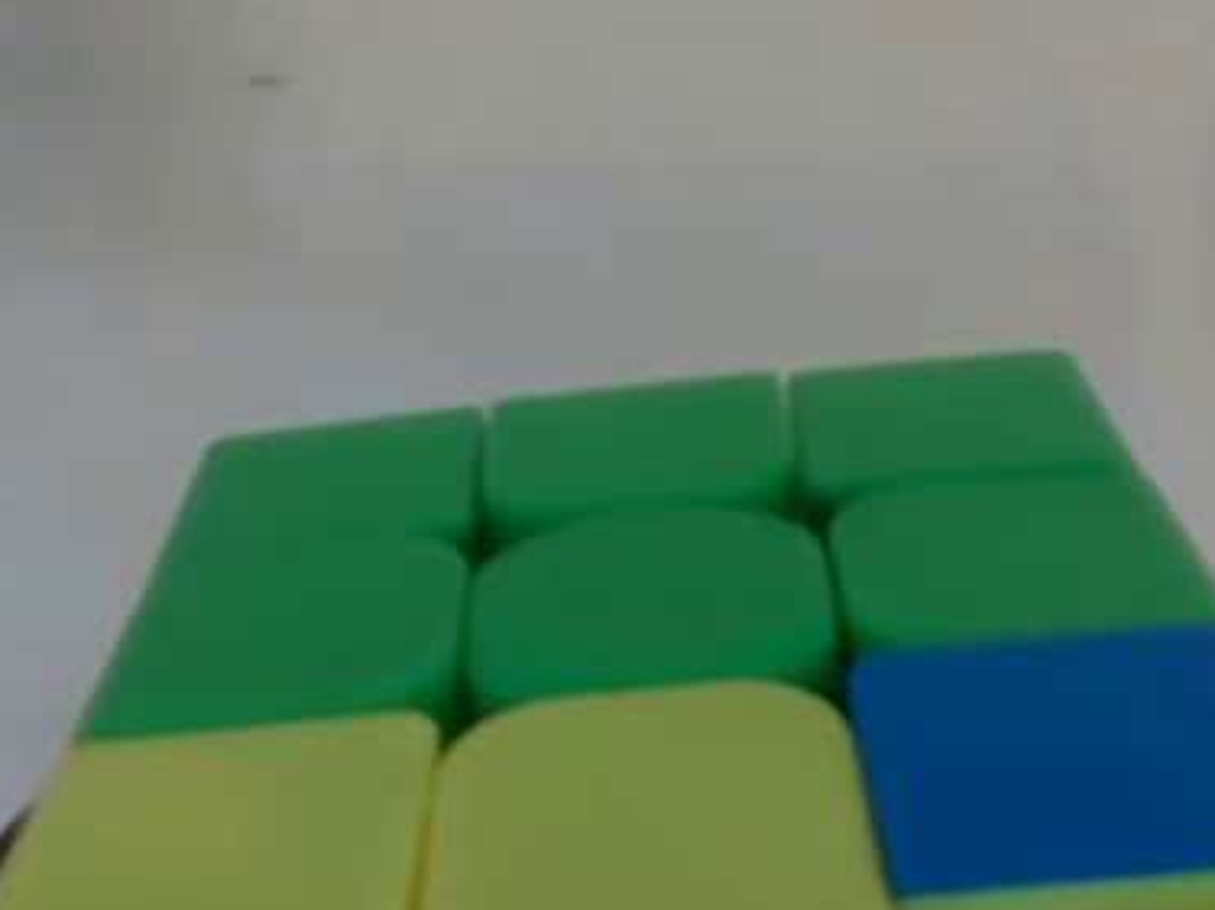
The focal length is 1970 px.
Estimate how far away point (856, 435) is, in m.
0.11
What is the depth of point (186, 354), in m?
0.29
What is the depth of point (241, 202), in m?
0.28
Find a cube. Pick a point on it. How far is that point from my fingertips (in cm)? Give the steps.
Where the fingertips would meet: pixel (682, 871), depth ≈ 12.0 cm
Cube: pixel (630, 600), depth ≈ 9.9 cm
Forward = object depth - fingertip depth = 9.9 - 12.0 = -2.1 cm
Right of the fingertips ≈ -0.3 cm
Down from the fingertips ≈ -1.8 cm
Total distance = √(forward² + right² + down²) = √((-2.1)² + (-0.3)² + (-1.8)²) = 2.8 cm
